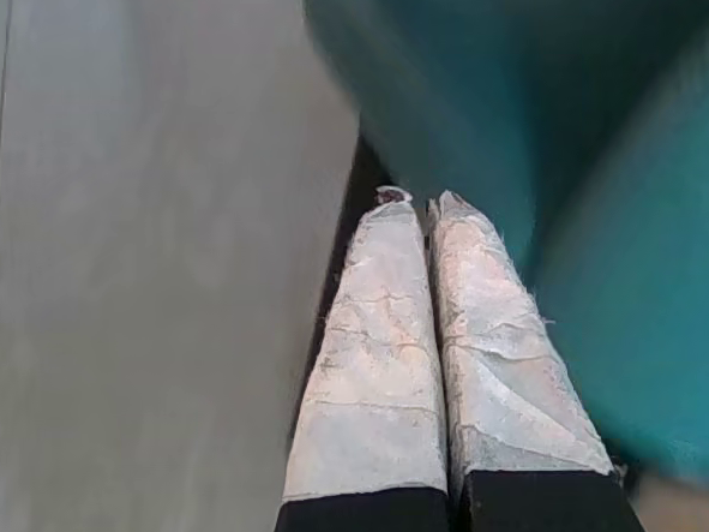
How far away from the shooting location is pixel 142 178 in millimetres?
1170

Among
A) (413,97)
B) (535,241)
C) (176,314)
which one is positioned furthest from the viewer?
(176,314)

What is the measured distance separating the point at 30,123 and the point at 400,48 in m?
1.035

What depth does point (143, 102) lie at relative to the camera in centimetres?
130.0

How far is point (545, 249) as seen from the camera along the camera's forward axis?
0.286 m

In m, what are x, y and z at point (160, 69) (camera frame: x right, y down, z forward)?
(-0.343, -0.348, 1.372)

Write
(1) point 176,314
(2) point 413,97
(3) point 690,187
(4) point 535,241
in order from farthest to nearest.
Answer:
(1) point 176,314, (2) point 413,97, (4) point 535,241, (3) point 690,187

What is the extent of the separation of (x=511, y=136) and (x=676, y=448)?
13.6 cm

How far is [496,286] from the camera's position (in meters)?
0.105

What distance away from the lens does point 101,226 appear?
1.090m

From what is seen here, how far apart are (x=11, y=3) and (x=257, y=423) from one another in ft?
3.470

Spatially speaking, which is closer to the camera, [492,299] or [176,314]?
[492,299]

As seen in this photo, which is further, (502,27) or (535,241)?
(502,27)

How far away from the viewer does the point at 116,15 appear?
1.486 meters

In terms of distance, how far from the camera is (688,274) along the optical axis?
237 mm

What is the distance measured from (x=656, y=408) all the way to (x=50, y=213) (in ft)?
3.239

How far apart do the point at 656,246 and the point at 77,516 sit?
28.55 inches

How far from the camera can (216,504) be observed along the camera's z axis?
2.691 ft

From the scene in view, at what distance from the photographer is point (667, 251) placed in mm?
237

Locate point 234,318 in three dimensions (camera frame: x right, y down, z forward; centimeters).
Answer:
(-15.3, 6.8, 99.9)

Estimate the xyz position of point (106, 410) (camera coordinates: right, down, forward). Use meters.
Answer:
(-0.284, 0.165, 0.888)

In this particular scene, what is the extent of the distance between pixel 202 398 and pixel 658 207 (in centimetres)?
75.1
